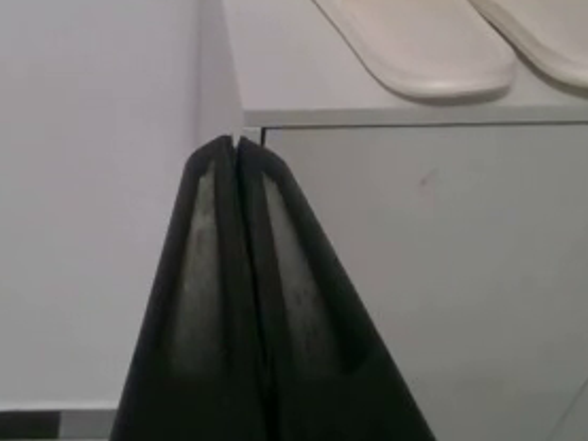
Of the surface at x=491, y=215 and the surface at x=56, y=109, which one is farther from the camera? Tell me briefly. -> the surface at x=56, y=109
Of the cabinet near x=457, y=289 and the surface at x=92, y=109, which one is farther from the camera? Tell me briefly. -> the surface at x=92, y=109
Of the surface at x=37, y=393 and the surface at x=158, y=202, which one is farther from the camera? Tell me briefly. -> the surface at x=37, y=393
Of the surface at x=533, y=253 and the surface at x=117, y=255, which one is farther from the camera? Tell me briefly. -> the surface at x=117, y=255
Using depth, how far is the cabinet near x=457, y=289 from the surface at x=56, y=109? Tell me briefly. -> Just about 419 millimetres.
